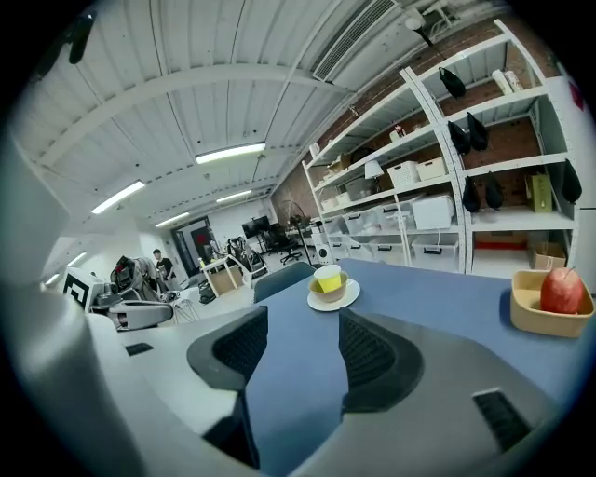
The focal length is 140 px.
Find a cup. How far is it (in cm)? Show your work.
Pixel: (328, 277)
Endpoints: (319, 282), (340, 273)
Span in pixels = sqrt((340 - 319)**2 + (282 - 273)**2) = 23 px
Physical span ~ 6.2 cm
Distance from the camera = focal length * physical span / span in pixels = 140 * 6.2 / 23 = 37.7 cm
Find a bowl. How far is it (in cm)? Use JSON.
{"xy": [328, 297], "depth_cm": 34.0}
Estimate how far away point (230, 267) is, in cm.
302.3
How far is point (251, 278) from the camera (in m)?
1.79
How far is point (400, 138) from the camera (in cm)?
92.3
